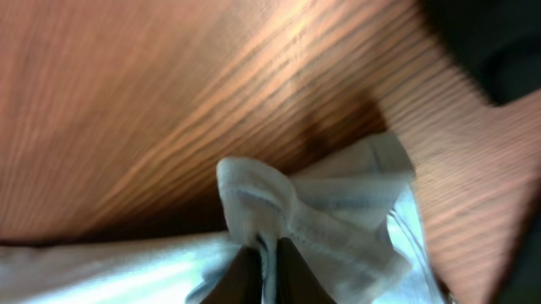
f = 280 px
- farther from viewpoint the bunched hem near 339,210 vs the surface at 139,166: the surface at 139,166
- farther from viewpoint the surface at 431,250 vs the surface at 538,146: the surface at 431,250
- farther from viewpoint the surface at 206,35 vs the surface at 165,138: the surface at 165,138
